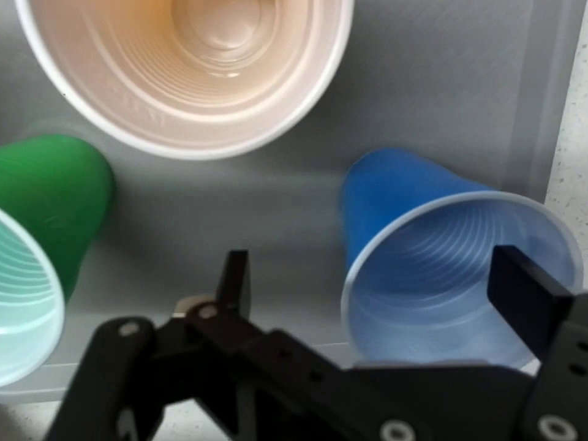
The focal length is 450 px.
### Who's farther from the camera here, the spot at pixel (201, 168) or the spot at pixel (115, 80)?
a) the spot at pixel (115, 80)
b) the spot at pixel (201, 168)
b)

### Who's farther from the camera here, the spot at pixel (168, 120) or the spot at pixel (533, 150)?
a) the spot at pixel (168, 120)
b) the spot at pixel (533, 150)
b)

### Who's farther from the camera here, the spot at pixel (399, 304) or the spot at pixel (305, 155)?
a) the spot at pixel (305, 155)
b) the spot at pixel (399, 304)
a)

